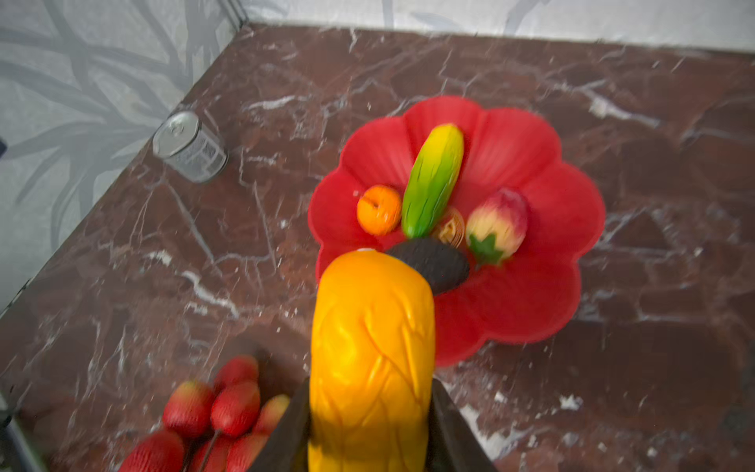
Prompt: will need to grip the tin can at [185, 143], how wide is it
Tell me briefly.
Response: Around 7.0 cm across.

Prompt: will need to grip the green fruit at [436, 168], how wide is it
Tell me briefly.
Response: Around 4.4 cm across.

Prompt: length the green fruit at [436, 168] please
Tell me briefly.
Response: Looks like 11.9 cm.

